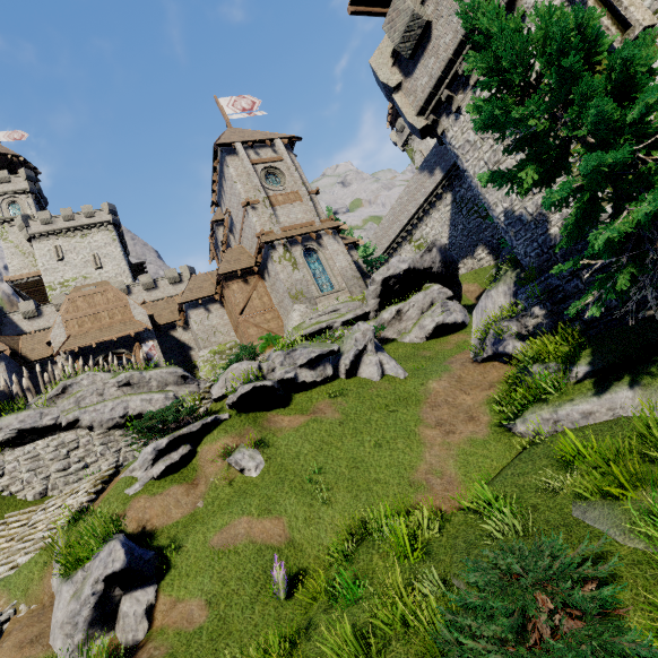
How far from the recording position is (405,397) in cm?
1388

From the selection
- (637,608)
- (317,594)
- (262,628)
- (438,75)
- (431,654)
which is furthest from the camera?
(438,75)

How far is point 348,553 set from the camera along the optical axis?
7.37 metres

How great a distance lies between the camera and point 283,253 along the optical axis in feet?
85.0

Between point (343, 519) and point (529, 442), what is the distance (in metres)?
5.38

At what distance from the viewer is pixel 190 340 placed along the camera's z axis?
30.4 m

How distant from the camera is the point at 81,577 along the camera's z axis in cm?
750

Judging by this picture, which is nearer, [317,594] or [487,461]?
[317,594]

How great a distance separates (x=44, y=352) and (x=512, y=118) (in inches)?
1263

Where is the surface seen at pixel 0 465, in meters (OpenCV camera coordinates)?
(-13.66, 5.68, 14.38)

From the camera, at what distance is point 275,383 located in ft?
45.1

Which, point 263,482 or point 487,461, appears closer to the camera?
point 487,461

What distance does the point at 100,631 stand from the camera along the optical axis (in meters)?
6.93

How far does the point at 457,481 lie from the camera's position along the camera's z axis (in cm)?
945

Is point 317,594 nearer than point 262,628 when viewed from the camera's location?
No

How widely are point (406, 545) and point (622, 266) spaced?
23.1ft

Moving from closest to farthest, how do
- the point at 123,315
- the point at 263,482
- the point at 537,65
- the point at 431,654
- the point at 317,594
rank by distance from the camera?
the point at 431,654 → the point at 317,594 → the point at 263,482 → the point at 537,65 → the point at 123,315

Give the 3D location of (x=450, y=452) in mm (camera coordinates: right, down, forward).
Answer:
(3481, 3568, 10390)

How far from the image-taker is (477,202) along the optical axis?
29476 millimetres

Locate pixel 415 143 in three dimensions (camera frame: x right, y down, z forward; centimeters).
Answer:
(1438, -3095, 6213)

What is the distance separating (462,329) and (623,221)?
47.1 feet

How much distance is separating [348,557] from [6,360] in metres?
27.3

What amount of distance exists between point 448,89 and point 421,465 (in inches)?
526
